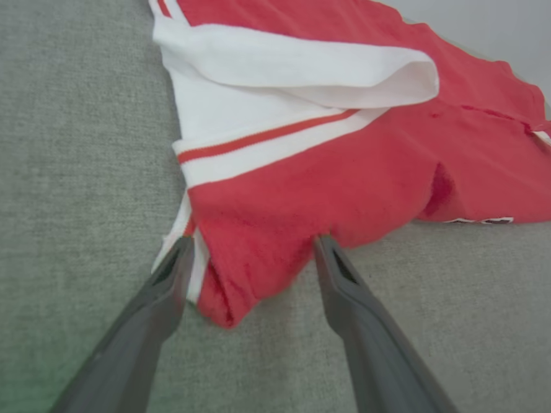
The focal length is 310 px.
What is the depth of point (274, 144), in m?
0.13
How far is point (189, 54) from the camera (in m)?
0.12
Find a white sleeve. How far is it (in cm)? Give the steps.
Location: (339, 75)
Opposite edges: (165, 51), (438, 86)
Size in pixels = sqrt((438 - 165)^2 + (86 - 51)^2) = 275 px
Actual size: about 12.5 cm
Depth = focal length * actual size / size in pixels = 310 * 12.5 / 275 = 14.1 cm
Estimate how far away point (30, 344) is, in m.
0.08
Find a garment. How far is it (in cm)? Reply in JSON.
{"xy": [328, 147], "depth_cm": 13.8}
